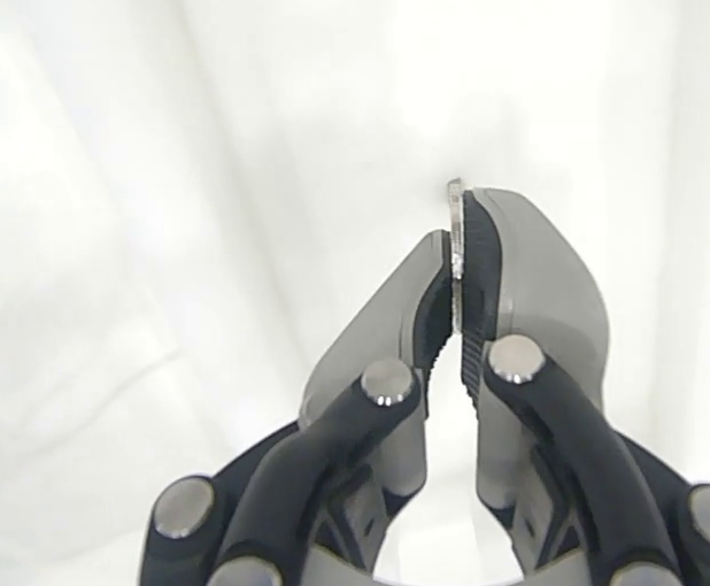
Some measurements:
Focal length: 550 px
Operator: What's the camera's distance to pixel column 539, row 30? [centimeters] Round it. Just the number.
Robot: 14
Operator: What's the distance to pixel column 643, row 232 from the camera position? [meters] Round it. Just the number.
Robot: 0.18
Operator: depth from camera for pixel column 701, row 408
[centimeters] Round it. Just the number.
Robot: 22
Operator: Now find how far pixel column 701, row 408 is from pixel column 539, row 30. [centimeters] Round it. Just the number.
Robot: 17
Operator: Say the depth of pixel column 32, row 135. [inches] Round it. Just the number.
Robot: 6
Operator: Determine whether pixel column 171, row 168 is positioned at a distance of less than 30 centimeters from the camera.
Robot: Yes.
